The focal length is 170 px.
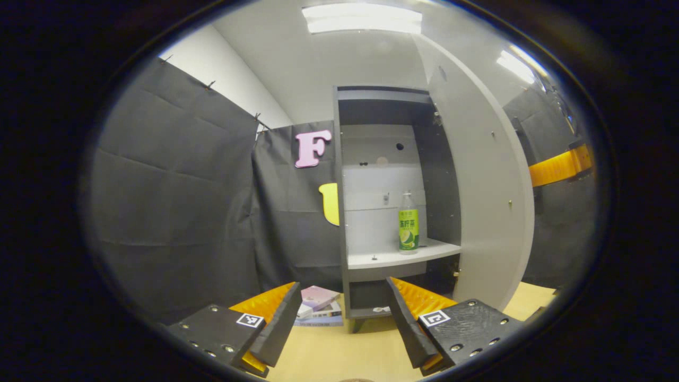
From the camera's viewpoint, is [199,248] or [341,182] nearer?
[341,182]

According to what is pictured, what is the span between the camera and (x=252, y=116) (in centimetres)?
122.1

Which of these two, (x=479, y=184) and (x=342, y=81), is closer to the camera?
(x=479, y=184)

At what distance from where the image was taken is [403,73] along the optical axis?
1.844m

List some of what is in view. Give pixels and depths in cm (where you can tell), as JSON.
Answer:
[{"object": "wooden table", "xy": [339, 355]}, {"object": "cabinet door", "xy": [485, 180]}, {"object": "grey cabinet", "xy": [366, 106], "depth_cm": 58.0}, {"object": "green label", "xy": [408, 224], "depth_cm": 47.1}]

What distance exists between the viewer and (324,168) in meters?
1.196

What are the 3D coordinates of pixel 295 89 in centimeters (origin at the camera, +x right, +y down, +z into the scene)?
(-72.0, -199.3, 230.4)

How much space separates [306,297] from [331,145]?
1158mm

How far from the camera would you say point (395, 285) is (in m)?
0.123

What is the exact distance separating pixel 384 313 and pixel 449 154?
0.611 meters

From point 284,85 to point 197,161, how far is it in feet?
7.627

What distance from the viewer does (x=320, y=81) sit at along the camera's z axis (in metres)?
2.172

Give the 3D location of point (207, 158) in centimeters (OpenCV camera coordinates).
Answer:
(-78.7, -23.2, 77.4)

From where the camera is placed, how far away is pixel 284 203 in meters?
1.099

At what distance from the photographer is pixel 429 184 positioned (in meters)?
0.656

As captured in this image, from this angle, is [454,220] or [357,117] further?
[357,117]

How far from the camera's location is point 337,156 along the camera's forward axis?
449 millimetres

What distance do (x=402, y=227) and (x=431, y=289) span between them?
33.0cm
